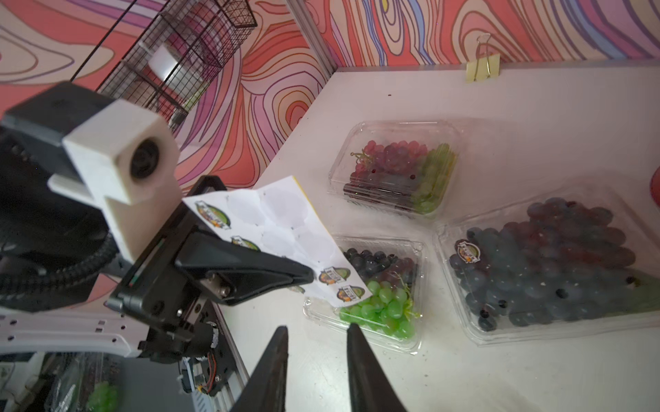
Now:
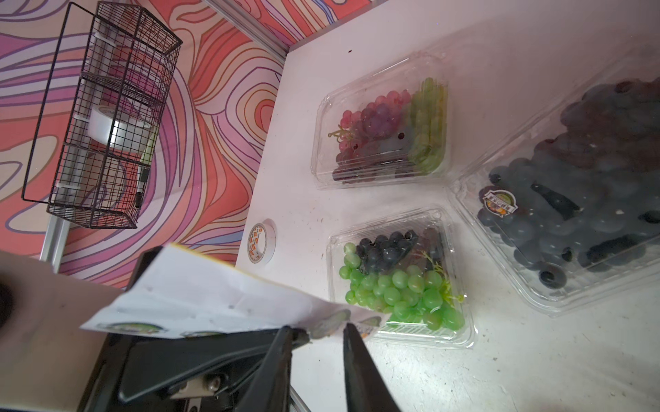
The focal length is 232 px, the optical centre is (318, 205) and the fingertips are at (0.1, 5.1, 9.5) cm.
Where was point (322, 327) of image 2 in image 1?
[329, 274]
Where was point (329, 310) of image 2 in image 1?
[341, 263]
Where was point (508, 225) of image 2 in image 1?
[469, 272]
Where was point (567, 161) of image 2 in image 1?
[522, 241]
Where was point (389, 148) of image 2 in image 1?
[399, 182]
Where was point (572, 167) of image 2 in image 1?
[524, 246]
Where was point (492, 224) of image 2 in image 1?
[458, 268]
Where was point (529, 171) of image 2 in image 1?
[495, 239]
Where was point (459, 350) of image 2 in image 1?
[402, 353]
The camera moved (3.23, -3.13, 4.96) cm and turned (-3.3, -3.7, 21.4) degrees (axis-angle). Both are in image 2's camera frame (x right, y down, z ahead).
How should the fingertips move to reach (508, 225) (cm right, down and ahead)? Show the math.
Same point in image 1: (469, 272)
Lens distortion: small, but non-square pixels can throw off triangulation
Depth ≈ 20.2 cm
Right of the camera ≈ 16.7 cm
Down from the camera ≈ 1.6 cm
From the fingertips = (right, down, depth) - fingertips = (16.7, 1.6, 20.2) - (0.1, 5.1, 9.5) = (16.6, -3.5, 10.7) cm
Would the fingertips close on that exact spot? no
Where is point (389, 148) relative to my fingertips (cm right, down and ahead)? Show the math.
Same point in image 1: (399, 182)
Lens distortion: small
With the camera's turn undone = (399, 182) rotated by (3.3, 3.7, -21.4) degrees = (400, 136)
Disparity in y = 136 - 148 = -12 px
Pixels from centre = 136 - 205 = -69 px
Depth = (focal length * move down - pixels from centre * move ahead) / disparity = (232 * (-3.13) - (-69) * 4.96) / (-12) = (-726.16 - (-342.24)) / (-12) = -383.92 / (-12) = 32.0 cm
Right of the camera ≈ 9.8 cm
Down from the camera ≈ -7.4 cm
From the fingertips = (right, down, depth) - fingertips = (9.8, -7.4, 32.0) - (0.1, 5.1, 9.5) = (9.7, -12.5, 22.5) cm
Would the fingertips close on that exact spot? no
